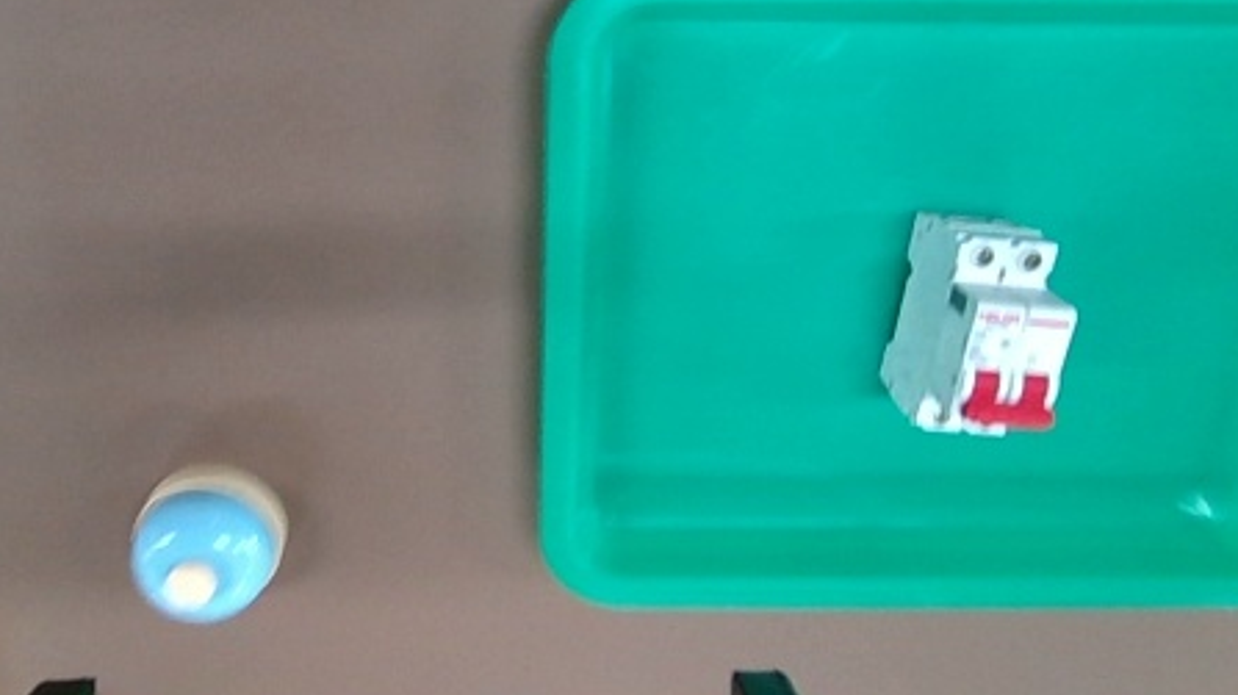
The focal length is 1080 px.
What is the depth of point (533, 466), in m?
0.466
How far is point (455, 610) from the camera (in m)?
0.493
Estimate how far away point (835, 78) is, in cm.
40.5
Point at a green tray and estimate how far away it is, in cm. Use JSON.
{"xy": [760, 120], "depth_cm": 41.1}
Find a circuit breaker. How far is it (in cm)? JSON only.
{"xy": [981, 341], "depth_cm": 37.3}
